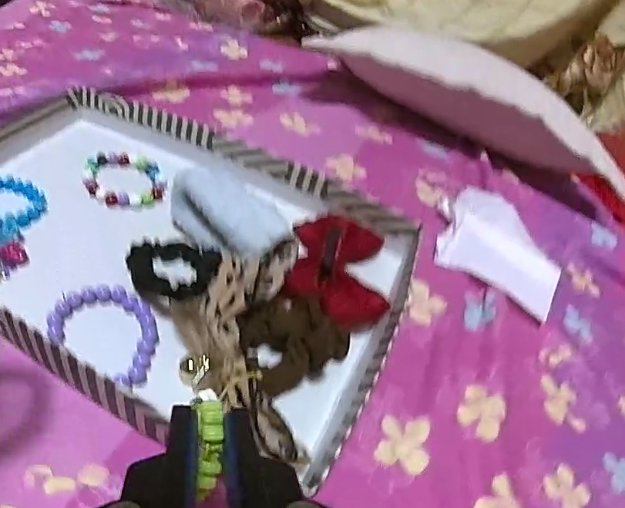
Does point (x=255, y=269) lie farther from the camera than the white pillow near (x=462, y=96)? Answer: nope
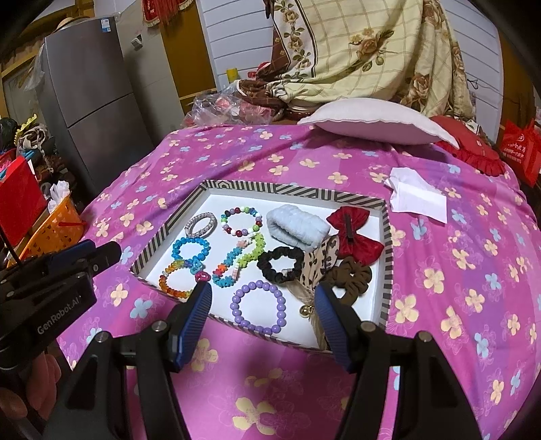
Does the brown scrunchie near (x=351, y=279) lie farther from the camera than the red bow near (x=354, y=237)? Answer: nope
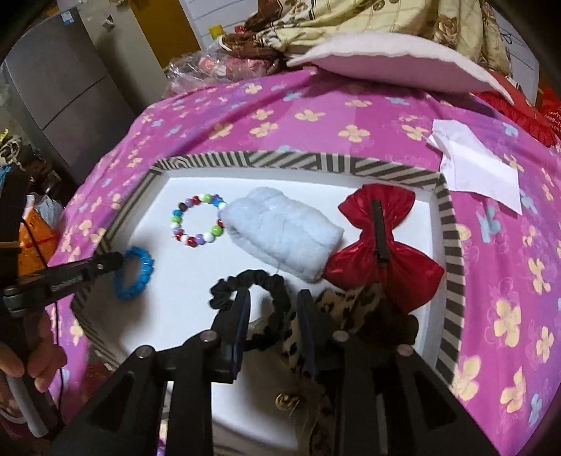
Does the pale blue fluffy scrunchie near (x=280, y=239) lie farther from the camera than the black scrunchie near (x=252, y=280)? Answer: nope
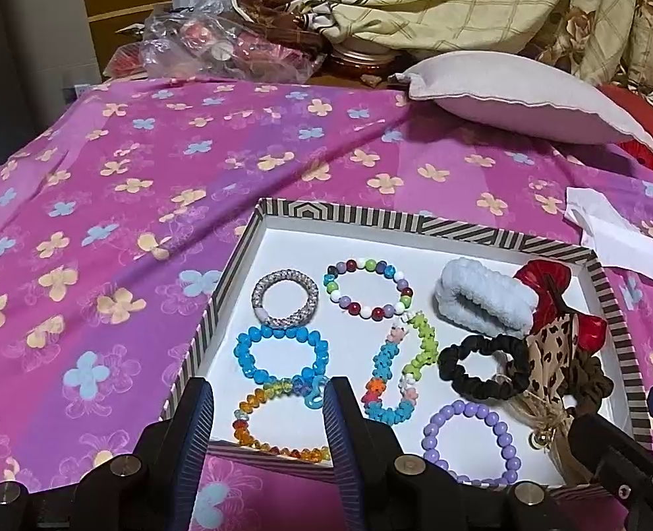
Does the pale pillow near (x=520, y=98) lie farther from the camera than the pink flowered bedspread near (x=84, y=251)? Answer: yep
